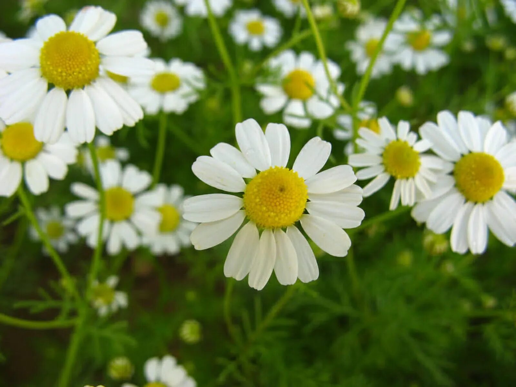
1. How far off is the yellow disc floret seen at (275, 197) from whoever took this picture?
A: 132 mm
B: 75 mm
B
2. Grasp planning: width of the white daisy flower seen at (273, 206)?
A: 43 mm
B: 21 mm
B
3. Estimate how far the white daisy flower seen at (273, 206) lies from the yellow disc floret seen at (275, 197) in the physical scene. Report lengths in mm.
1 mm
